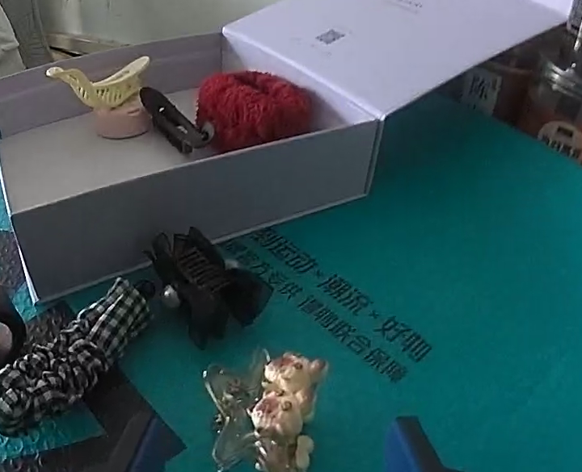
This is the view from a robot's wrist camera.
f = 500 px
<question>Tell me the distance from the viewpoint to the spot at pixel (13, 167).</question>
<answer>329 mm</answer>
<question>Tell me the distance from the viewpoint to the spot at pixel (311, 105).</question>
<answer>348 mm</answer>
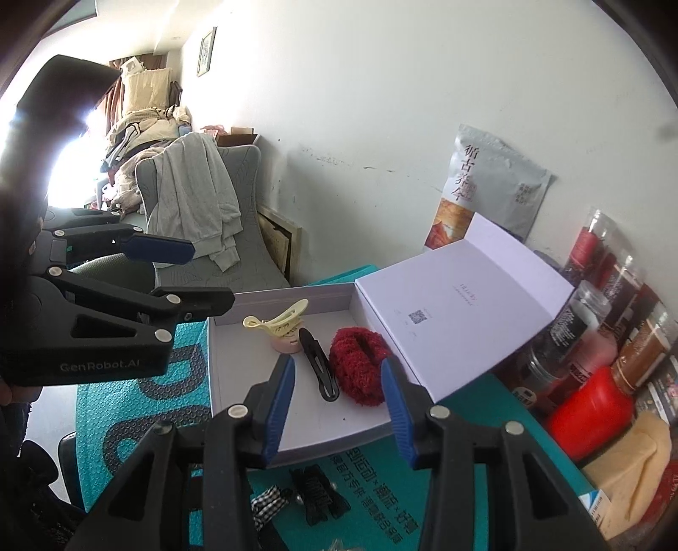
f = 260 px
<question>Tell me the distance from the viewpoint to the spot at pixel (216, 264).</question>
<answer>803 mm</answer>
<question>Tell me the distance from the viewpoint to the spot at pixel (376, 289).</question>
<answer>370 mm</answer>
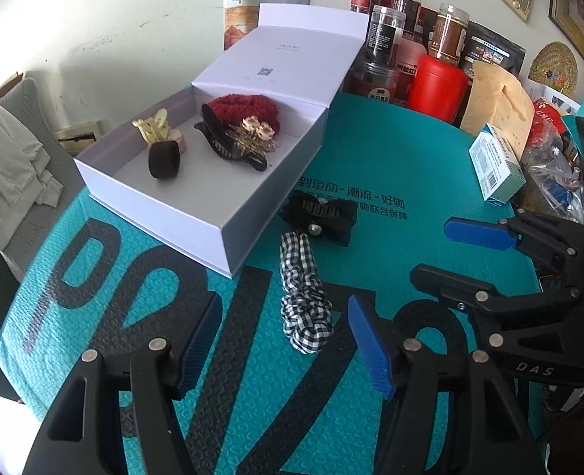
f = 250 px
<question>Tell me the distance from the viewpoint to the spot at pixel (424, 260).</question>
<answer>246 mm</answer>
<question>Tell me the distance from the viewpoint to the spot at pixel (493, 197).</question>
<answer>298 mm</answer>
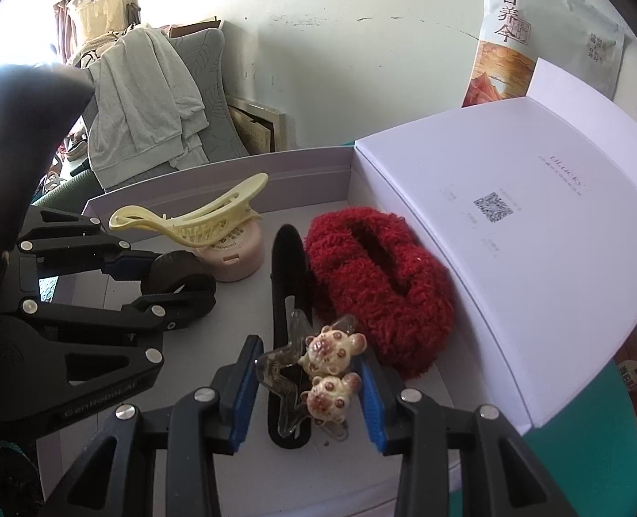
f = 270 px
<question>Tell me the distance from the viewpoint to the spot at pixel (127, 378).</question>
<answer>76 mm</answer>
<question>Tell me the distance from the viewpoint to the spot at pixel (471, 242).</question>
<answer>123 mm</answer>
